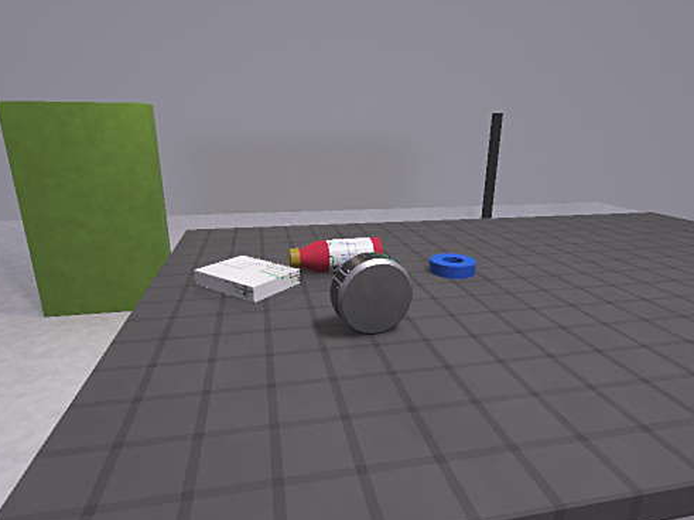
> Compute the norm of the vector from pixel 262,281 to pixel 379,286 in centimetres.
18
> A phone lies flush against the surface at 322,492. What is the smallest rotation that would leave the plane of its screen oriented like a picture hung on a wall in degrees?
90
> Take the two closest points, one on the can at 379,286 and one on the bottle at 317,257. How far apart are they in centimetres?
17
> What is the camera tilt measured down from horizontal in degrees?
17
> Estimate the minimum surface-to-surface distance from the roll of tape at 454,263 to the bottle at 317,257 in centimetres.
7
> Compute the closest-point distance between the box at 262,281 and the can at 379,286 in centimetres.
12
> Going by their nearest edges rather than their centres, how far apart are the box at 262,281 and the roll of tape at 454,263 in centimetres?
20
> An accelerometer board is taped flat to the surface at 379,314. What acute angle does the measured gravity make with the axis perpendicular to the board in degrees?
90
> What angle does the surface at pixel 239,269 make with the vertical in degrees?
90
